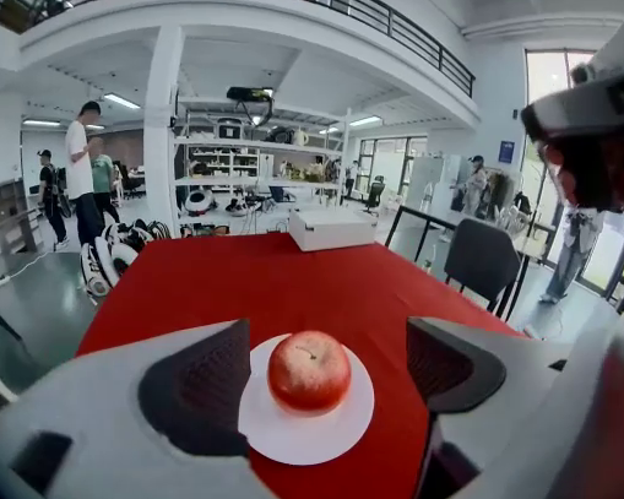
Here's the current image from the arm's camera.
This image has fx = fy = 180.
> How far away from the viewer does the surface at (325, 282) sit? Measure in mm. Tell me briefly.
The range from the camera to the surface at (325, 282) is 384 millimetres.
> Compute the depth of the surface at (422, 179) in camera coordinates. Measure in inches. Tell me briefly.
The surface at (422, 179) is at a depth of 154.0 inches.
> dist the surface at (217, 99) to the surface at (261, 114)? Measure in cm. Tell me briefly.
Taking depth into account, the surface at (217, 99) and the surface at (261, 114) are 95.3 centimetres apart.
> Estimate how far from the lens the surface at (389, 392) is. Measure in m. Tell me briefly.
The depth of the surface at (389, 392) is 0.185 metres.
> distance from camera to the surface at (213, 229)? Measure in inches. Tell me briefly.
The surface at (213, 229) sits 101.0 inches from the camera.
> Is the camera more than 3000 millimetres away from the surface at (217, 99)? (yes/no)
No.
